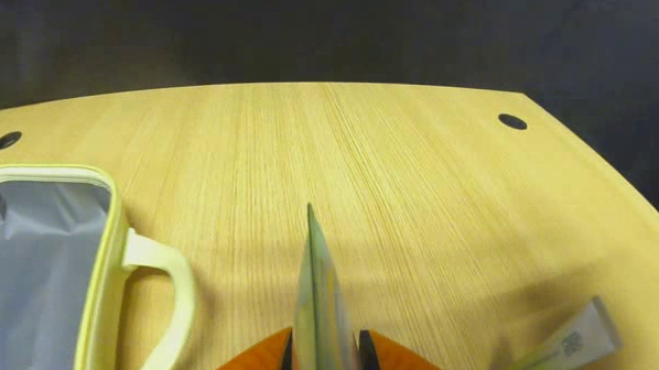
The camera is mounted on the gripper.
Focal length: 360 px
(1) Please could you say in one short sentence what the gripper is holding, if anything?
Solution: It is holding a thin, pale greenish-grey object that tapers to a point.
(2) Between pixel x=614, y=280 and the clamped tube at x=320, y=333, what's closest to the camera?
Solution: The clamped tube at x=320, y=333.
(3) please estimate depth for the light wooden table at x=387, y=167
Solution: Roughly 431 mm.
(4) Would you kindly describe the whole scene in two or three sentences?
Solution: A light wood-grain table with dark round holes near its far corners stands against a dark background. On the left is a pale yellow container with a white handle and a grey lining, and a whitish item with a small printed square lies at the lower right. At the bottom centre, orange and black gripper fingers close on a thin, pale, pointed object.
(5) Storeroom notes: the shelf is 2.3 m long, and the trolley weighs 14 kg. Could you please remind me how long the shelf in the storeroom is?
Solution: 2.3 m long
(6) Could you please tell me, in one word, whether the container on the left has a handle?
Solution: Yes
